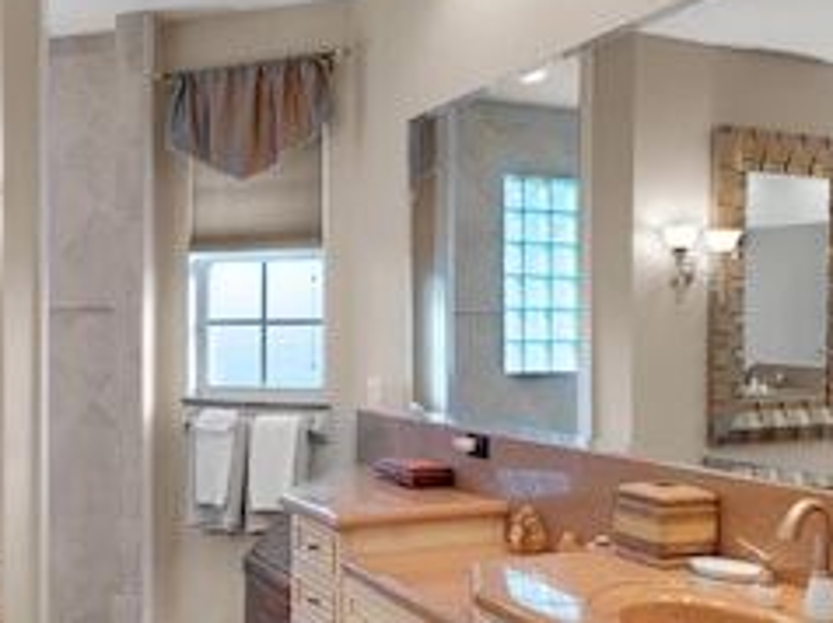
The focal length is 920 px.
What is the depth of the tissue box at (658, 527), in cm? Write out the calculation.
Opposite edges: (610, 521), (721, 521)
True size: about 22.7 cm
Apparent size = 721 - 610 = 111 px
Depth = focal length * true size / apparent size = 920 * 22.7 / 111 = 188.1 cm
